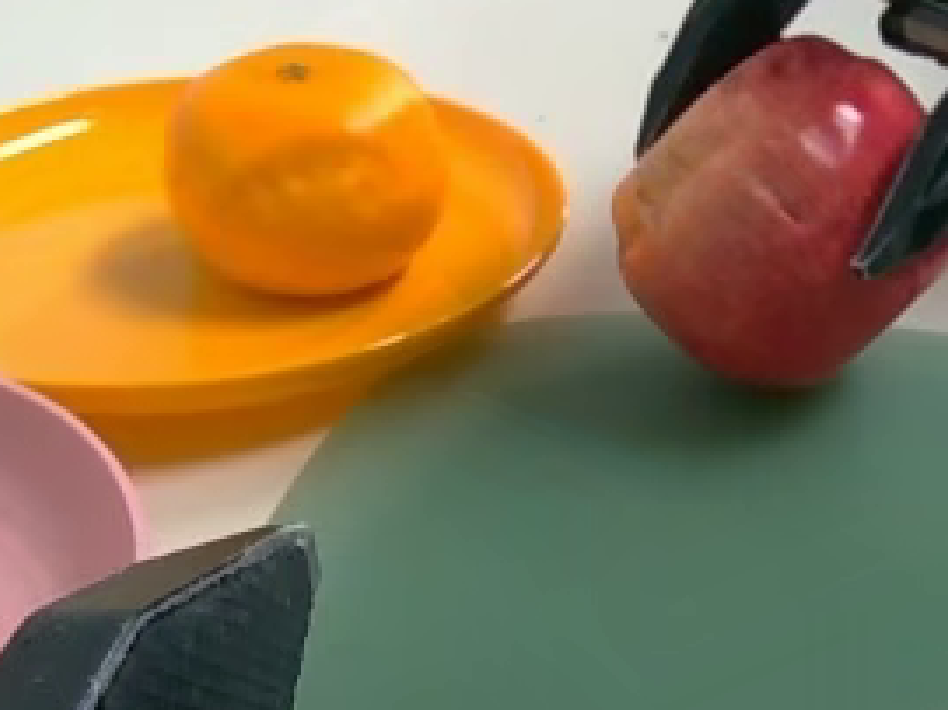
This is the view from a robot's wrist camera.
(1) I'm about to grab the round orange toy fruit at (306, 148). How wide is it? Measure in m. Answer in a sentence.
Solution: The real-world width of the round orange toy fruit at (306, 148) is close to 0.070 m.
